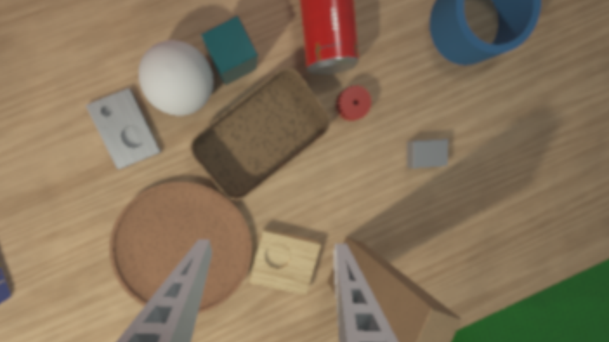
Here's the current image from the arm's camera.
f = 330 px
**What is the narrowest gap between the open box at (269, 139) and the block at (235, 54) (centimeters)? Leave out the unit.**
1.9

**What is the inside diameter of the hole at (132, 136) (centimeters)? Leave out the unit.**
2.3

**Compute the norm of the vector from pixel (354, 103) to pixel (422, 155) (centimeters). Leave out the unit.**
9.7

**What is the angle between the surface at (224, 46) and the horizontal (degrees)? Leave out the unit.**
0

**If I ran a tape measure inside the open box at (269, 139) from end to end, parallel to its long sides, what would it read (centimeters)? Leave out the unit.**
13.0

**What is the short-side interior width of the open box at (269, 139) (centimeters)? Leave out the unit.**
7.5

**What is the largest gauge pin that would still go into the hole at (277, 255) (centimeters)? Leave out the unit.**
3.0

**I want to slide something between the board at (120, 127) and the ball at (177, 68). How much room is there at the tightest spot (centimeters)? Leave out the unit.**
2.3

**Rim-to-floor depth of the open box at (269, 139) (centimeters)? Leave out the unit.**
3.2

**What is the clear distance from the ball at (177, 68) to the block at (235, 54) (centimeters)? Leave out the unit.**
0.5

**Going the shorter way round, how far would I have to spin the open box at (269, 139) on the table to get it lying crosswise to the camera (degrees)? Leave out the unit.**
37

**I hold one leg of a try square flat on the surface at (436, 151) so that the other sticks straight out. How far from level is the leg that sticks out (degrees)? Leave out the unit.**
90

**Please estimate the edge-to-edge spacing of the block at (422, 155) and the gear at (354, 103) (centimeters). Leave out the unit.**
6.1

